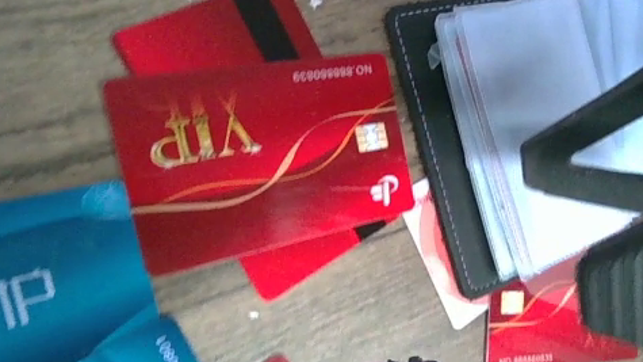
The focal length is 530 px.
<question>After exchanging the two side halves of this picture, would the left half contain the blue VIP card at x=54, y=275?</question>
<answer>no</answer>
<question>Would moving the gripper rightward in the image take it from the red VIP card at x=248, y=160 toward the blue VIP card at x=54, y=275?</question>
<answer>no</answer>
